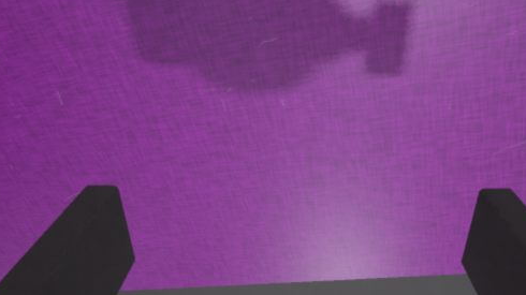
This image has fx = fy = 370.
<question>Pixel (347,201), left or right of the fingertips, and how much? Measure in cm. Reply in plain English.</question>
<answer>It comes to 3 centimeters right.</answer>
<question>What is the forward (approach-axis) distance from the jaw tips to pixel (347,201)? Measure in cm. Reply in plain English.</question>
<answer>Something like 15 centimeters.</answer>
